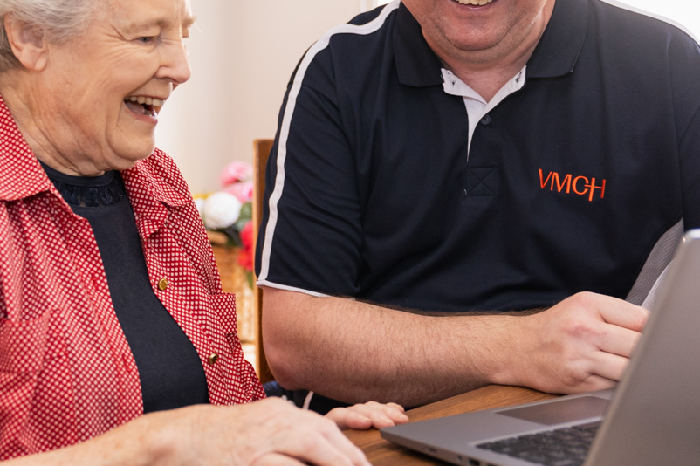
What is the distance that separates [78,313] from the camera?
1130mm

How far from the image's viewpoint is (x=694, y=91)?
1.52m

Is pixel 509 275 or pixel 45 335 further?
pixel 509 275

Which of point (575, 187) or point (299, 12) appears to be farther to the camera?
point (299, 12)

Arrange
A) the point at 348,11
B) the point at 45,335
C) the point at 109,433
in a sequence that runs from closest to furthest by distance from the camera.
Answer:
1. the point at 109,433
2. the point at 45,335
3. the point at 348,11

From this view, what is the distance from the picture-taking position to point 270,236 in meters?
1.50

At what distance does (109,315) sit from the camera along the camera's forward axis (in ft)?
3.86

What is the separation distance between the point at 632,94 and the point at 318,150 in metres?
0.45

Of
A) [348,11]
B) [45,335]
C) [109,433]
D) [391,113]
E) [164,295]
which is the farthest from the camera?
[348,11]

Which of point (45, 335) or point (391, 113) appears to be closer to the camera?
point (45, 335)

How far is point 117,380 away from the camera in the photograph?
1.15m

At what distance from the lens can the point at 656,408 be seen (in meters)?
0.78

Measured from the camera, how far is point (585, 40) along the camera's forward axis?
1.56 meters

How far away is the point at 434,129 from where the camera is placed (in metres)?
1.53

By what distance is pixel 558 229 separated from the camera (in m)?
1.50

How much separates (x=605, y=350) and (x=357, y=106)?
571 mm

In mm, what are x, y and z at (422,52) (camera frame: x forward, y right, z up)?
(1557, 107, 265)

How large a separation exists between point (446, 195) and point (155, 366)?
51 cm

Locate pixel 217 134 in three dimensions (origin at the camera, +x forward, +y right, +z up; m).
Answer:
(3.50, -0.44, 0.33)

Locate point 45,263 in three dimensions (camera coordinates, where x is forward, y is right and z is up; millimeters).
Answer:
(1111, -324, -33)

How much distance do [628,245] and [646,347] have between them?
827mm

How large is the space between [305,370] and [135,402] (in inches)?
11.5

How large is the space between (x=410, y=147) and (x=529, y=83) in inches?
7.6
